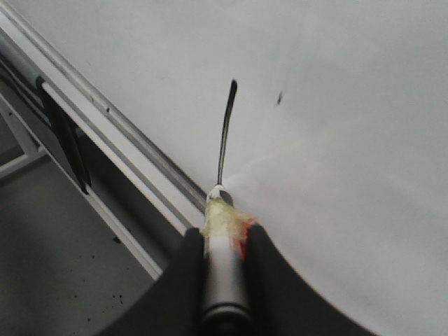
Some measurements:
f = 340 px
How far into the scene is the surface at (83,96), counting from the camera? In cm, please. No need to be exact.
approximately 33 cm
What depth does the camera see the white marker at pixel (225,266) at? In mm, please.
approximately 93 mm
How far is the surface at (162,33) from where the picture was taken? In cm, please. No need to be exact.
approximately 17 cm
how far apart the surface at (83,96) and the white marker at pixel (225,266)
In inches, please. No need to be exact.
approximately 11 in
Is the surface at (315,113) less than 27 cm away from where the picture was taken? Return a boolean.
true
